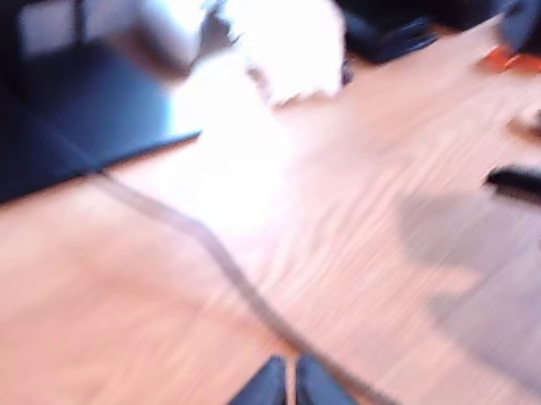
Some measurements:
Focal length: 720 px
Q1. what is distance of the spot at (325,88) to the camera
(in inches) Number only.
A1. 24.0

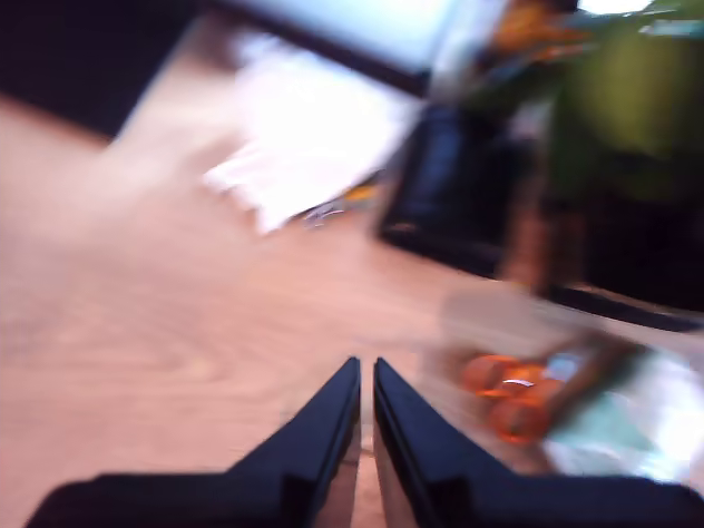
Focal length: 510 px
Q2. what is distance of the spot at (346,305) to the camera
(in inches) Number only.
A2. 13.0

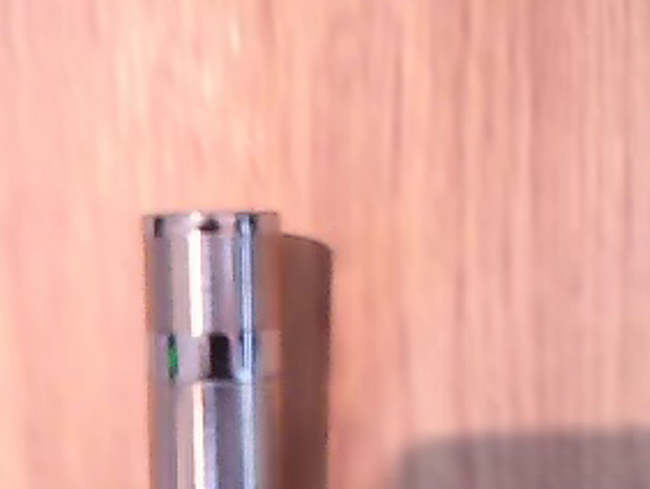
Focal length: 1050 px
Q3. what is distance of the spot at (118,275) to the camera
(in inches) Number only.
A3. 5.6

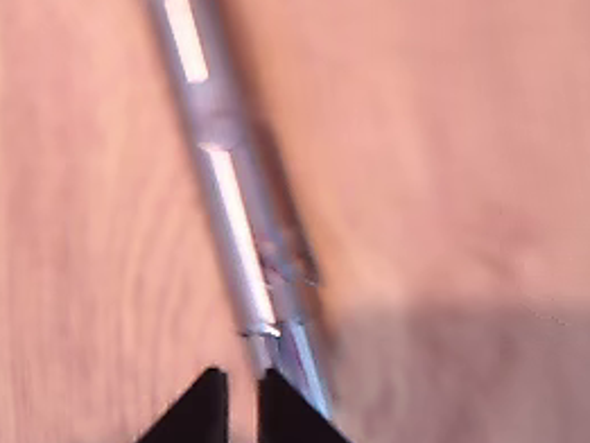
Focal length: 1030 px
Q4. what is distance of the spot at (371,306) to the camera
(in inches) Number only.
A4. 8.9

